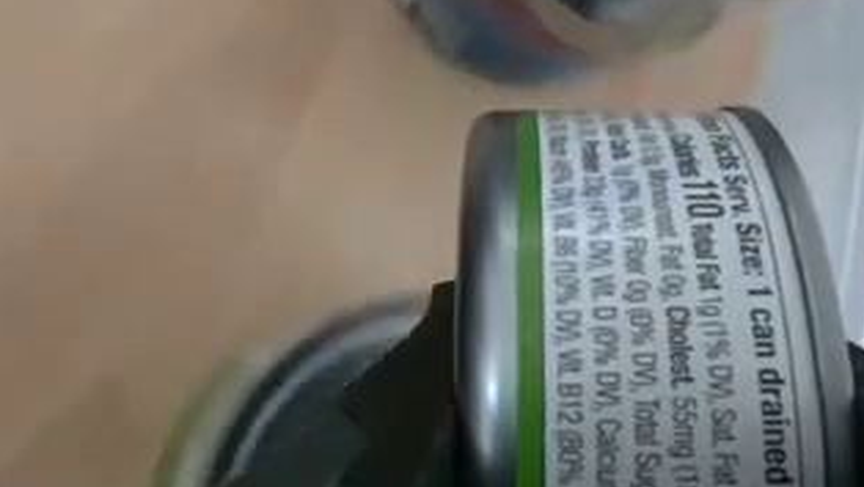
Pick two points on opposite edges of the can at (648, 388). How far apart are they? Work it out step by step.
Physical size ≈ 3.3 cm
Endpoints: (458, 391), (848, 386)
Size in pixels = √((848 - 458)² + (391 - 386)²) = 390 px
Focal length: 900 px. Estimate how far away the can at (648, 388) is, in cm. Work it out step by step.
Depth = focal length × physical size / size in pixels = 900 × 3.3 / 390 = 7.6 cm
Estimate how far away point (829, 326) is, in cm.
7.8
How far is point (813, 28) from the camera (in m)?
0.40
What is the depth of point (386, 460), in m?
0.07
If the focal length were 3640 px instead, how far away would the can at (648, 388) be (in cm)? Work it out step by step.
Depth = focal length × physical size / size in pixels = 3640 × 3.3 / 390 = 30.8 cm
